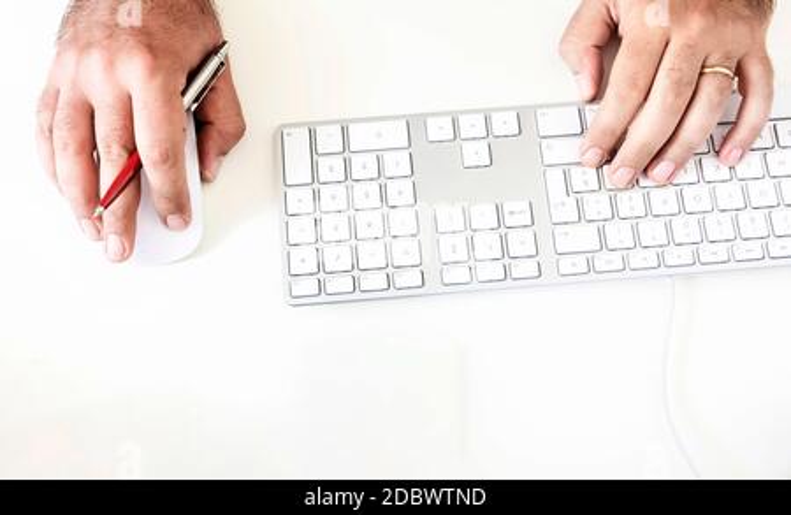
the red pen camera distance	640 millimeters.
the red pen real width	10 millimeters.
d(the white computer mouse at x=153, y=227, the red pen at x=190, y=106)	72 millimeters.
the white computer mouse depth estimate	632 millimeters.
